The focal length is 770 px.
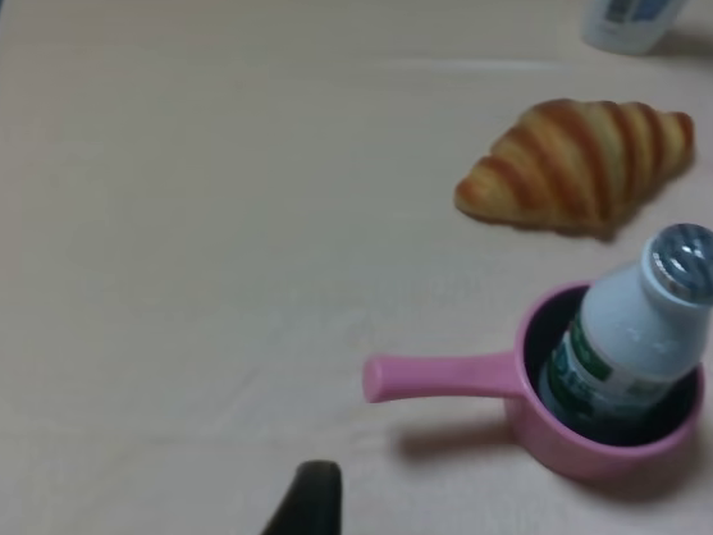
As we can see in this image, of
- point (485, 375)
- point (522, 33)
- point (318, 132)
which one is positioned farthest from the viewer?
point (522, 33)

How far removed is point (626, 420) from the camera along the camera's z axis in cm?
34.1

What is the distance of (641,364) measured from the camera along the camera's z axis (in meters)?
0.30

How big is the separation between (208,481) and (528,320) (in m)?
0.17

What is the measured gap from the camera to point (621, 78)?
19.80 inches

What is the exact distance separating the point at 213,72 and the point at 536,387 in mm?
280

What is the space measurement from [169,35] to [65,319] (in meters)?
0.21

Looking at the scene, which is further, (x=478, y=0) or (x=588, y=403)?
(x=478, y=0)

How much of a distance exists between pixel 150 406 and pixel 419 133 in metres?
0.23

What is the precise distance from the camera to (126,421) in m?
0.38

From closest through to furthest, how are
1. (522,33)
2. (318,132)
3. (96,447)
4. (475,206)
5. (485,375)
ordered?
(485,375), (96,447), (475,206), (318,132), (522,33)

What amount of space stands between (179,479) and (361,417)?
90 millimetres

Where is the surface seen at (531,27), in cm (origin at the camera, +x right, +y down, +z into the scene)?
(11.7, -16.1, 52.2)

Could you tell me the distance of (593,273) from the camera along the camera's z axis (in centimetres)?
42.8

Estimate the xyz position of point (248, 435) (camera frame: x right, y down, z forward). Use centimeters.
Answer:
(-5.2, 8.1, 37.7)

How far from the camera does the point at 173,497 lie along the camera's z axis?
0.36 m

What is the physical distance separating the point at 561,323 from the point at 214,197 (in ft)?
0.68

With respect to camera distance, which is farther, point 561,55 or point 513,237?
point 561,55

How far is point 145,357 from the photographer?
0.40 metres

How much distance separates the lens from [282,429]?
379mm

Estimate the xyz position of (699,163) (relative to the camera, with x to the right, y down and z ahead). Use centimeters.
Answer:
(20.6, -6.3, 46.9)

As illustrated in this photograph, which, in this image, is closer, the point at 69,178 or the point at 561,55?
the point at 69,178

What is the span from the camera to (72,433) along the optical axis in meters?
0.38
